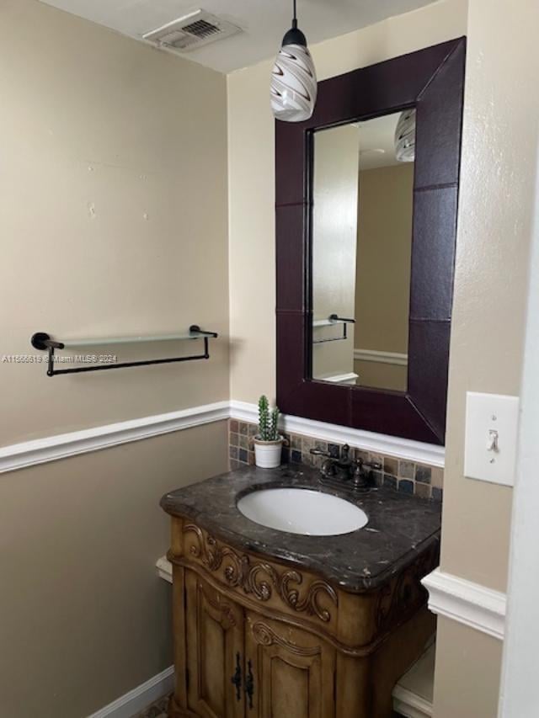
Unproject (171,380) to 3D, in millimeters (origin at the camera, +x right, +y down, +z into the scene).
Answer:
(-344, 74, 1894)

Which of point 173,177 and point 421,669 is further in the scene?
point 173,177

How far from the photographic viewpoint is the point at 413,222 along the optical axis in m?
1.52

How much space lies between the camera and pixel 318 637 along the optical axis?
4.12ft

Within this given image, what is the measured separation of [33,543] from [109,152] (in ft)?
3.87

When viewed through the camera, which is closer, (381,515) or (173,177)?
(381,515)

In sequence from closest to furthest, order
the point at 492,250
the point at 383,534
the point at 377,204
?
the point at 492,250
the point at 383,534
the point at 377,204

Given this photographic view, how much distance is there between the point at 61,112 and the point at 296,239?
78 centimetres

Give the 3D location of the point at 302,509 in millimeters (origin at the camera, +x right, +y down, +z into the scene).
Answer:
(105, 477, 1708)

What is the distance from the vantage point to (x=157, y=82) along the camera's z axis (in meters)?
1.72

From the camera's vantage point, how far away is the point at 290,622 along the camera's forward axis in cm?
130

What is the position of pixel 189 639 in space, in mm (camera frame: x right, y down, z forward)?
(-244, 851, 1640)

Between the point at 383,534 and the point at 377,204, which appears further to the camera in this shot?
the point at 377,204

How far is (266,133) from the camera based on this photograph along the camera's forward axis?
1841mm

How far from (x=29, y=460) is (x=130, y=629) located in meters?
0.74

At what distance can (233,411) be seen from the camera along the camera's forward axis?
2084 mm

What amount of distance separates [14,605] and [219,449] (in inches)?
32.9

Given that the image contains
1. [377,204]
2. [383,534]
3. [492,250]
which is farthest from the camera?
[377,204]

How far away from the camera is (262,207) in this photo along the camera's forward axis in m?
1.89

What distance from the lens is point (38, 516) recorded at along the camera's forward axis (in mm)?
1577

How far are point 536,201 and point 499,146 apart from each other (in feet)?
1.52

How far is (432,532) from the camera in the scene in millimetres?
1363

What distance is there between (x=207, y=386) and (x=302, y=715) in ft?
3.55
